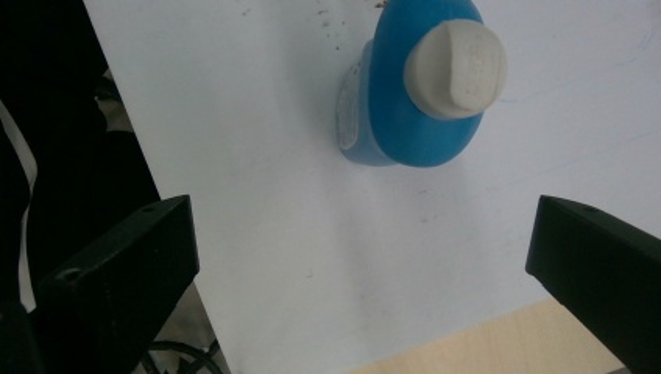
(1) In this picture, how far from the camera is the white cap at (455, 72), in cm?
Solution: Approximately 10.4cm
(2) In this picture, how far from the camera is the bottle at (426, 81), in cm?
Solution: Approximately 11.2cm
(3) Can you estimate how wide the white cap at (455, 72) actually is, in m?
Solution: Approximately 0.032m
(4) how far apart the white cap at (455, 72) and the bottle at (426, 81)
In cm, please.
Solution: Approximately 1.1cm
